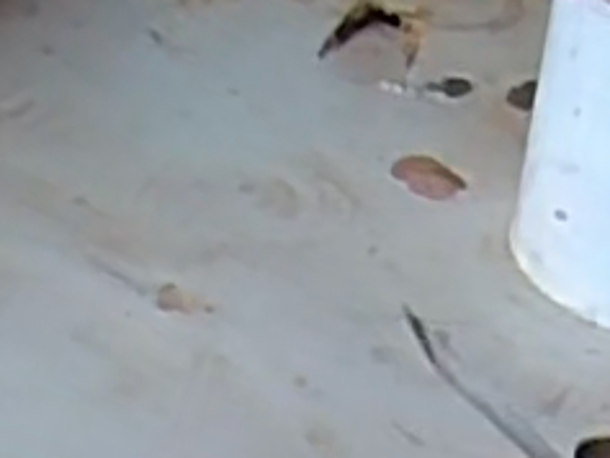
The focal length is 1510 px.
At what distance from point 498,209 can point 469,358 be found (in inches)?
5.97

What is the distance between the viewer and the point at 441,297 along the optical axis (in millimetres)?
861

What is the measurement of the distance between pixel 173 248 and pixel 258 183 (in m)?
0.104

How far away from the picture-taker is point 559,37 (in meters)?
0.815

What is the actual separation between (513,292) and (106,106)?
311 mm

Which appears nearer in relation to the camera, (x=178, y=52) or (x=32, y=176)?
(x=32, y=176)

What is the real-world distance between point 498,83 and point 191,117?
0.776ft

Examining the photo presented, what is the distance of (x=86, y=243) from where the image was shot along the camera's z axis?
87.7 centimetres

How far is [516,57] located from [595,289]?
32.8cm

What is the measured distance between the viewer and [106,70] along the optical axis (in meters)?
1.052

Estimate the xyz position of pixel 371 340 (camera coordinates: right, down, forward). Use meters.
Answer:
(0.035, 0.059, 0.811)

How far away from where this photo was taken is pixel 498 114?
3.500 ft

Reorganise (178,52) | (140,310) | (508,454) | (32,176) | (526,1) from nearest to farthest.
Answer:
(508,454) < (140,310) < (32,176) < (178,52) < (526,1)

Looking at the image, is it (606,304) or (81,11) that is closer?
(606,304)

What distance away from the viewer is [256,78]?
1060 mm

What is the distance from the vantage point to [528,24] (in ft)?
3.862

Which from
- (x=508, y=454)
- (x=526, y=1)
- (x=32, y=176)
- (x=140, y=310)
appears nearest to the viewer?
(x=508, y=454)

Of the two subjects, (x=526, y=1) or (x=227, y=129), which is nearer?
(x=227, y=129)

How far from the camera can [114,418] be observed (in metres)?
0.747

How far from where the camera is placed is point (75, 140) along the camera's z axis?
3.189 ft

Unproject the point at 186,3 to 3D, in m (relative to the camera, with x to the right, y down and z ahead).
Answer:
(-0.091, -0.174, 1.164)

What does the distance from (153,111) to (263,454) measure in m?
0.343

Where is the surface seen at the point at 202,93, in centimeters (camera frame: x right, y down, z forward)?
(-7.0, -9.2, 102.5)
